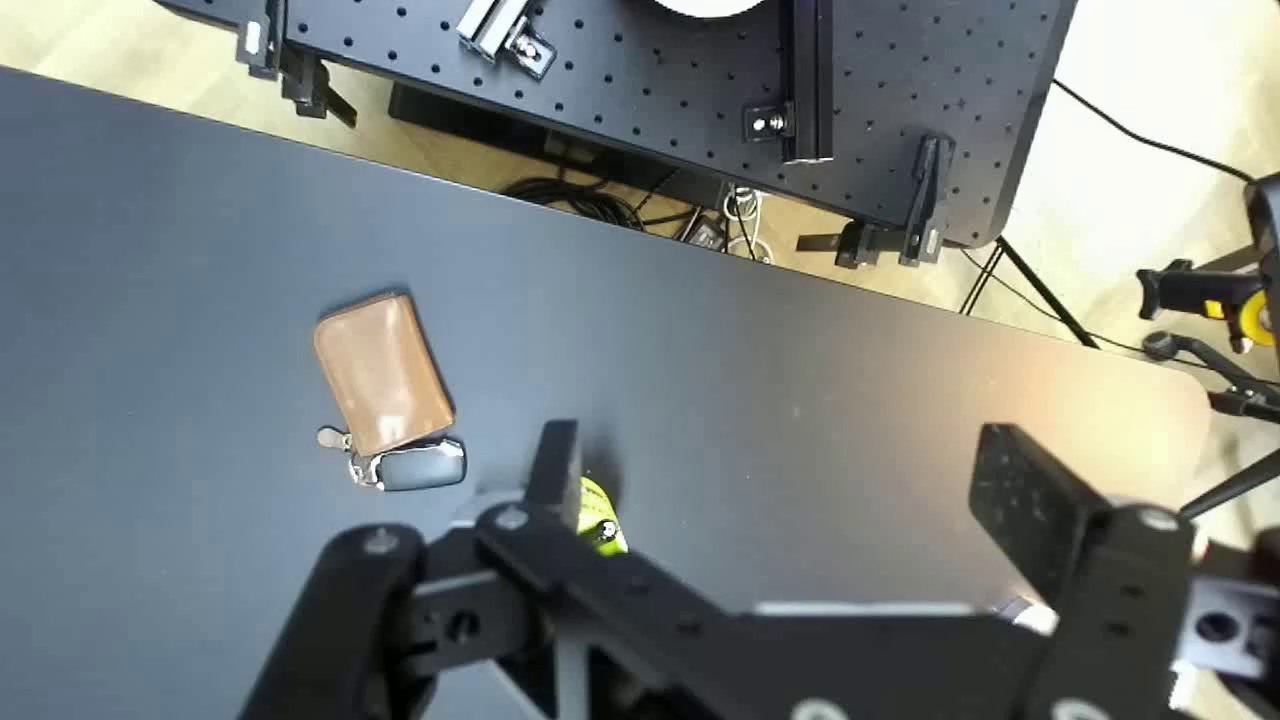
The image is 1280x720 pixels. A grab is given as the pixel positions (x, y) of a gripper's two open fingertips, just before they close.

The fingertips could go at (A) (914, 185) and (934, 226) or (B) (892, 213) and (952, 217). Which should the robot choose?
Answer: B

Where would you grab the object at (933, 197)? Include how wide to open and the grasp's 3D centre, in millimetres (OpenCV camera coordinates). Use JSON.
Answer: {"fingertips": [[894, 201], [949, 200]], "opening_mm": 49, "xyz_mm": [230, -134, 605]}

